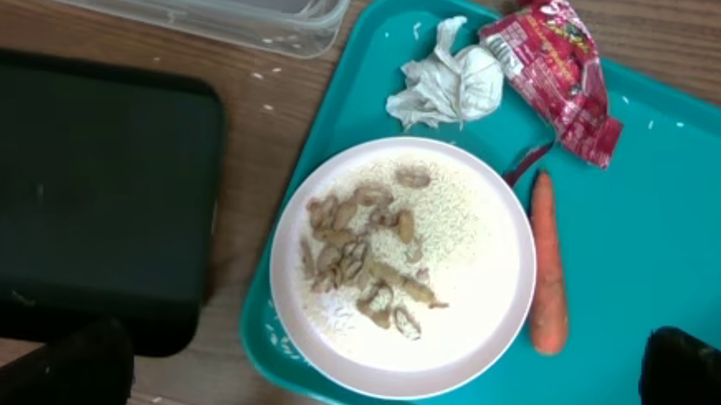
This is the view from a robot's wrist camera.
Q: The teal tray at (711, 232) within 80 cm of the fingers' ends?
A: Yes
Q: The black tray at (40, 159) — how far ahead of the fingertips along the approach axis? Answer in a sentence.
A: The approach-axis offset between the TCP and the black tray at (40, 159) is 26.5 cm.
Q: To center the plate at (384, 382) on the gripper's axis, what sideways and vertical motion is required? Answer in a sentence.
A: The sideways and vertical offset from the gripper's axis to the plate at (384, 382) is 0.3 cm to the left and 24.2 cm down.
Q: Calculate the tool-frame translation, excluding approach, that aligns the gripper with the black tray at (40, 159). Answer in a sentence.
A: The alignment correction needed for the black tray at (40, 159) in the gripper frame is 24.5 cm to the left and 9.4 cm down.
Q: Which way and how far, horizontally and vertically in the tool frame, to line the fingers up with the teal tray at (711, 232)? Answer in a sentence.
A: To center the teal tray at (711, 232) on the tool axis, the gripper moves 24.6 cm to the right and 15.7 cm down.
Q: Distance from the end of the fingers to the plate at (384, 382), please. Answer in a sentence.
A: The distance from the fingertips to the plate at (384, 382) is 31.7 cm.
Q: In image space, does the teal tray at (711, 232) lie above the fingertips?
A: Yes.
